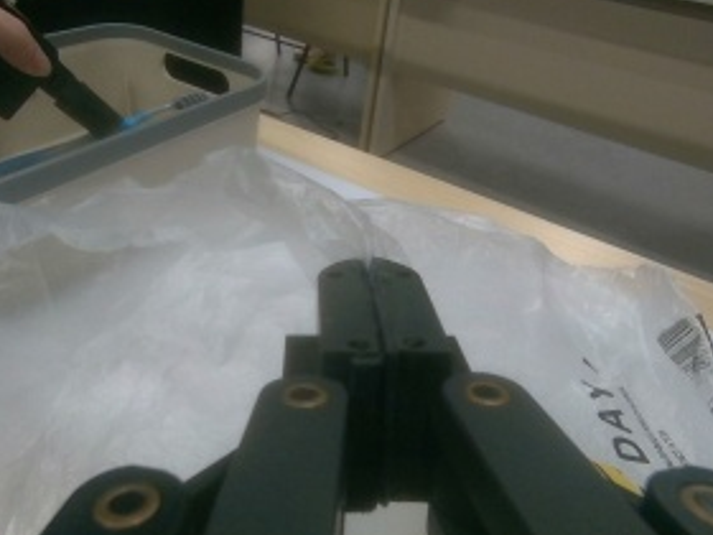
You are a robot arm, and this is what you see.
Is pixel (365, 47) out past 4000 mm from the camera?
nope

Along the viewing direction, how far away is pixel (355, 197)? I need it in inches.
18.5

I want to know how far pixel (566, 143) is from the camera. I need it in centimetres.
234.6

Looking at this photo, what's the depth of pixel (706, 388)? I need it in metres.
0.280

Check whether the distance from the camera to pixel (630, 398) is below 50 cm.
yep

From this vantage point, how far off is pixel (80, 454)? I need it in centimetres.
25.0

